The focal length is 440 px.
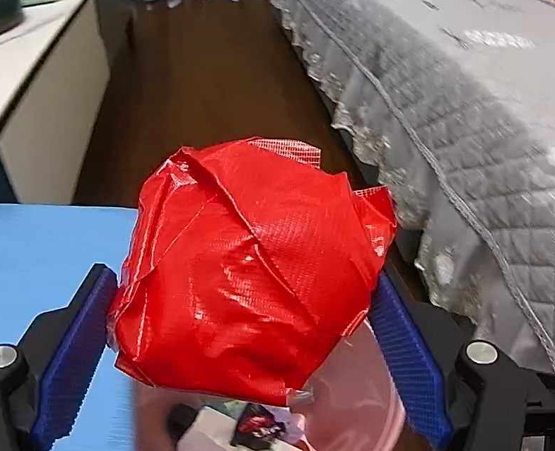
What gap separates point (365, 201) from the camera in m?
0.126

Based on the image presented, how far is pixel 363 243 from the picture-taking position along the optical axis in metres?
0.114

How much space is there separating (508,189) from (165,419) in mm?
451

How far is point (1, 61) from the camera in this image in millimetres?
469

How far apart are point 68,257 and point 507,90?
19.63 inches

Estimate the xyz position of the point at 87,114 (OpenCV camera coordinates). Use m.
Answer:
(-0.351, -0.199, 0.730)

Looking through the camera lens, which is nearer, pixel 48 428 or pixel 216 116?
pixel 48 428

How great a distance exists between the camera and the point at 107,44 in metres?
0.910

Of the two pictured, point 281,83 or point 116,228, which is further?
point 281,83

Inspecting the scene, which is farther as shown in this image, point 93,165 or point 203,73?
point 203,73

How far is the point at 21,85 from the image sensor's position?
16.63 inches

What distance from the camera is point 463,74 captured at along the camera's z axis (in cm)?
47.6

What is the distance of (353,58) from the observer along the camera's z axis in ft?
2.565

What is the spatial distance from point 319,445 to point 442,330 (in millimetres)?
482

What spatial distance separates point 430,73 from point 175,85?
93.2cm

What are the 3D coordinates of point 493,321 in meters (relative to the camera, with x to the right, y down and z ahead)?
(0.249, 0.117, 0.452)

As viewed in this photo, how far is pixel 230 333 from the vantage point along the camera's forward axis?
100 mm

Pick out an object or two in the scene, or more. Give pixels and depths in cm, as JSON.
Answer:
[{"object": "crumpled red plastic bag", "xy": [247, 278], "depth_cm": 10.4}, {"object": "grey quilted sofa", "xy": [488, 66], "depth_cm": 47.2}, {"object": "pink trash bin", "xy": [382, 448], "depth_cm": 30.5}]
